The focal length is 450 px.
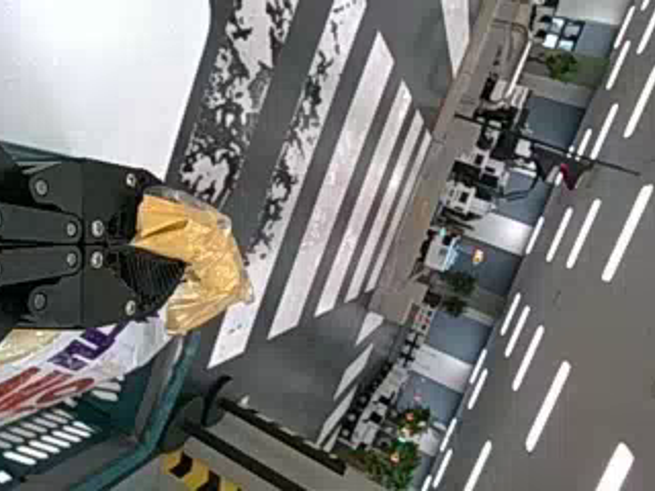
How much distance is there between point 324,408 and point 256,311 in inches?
162.41

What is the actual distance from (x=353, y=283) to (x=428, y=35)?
8.523ft

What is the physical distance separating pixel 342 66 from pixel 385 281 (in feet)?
14.608

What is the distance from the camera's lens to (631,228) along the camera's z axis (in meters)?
5.288

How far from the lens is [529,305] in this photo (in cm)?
971.4

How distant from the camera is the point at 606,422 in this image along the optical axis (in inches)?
153.99

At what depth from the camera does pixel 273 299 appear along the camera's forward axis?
2.996 m

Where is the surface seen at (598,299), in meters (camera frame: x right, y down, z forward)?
(3.359, 0.674, 5.495)

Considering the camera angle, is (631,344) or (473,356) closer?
(631,344)

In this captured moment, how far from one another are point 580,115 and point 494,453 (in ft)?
32.672

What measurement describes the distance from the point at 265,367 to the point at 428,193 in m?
4.462

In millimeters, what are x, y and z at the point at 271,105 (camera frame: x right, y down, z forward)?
(-261, -652, 2054)

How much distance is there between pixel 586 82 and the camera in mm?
12611

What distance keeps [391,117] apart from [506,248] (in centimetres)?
1056.3

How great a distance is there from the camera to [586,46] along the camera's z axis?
1284.1 centimetres

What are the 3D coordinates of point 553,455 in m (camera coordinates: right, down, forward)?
(2.459, 2.286, 4.819)

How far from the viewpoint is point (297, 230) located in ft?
9.598

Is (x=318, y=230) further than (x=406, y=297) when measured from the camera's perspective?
No

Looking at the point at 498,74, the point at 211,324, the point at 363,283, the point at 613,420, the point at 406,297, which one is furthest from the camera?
the point at 498,74

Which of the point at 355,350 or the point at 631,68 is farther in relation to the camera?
the point at 631,68

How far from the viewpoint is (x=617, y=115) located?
863.1 centimetres

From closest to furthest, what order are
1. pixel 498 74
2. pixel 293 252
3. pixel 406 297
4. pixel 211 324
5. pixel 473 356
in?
pixel 211 324 < pixel 293 252 < pixel 406 297 < pixel 498 74 < pixel 473 356

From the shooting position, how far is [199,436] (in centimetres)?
234.2
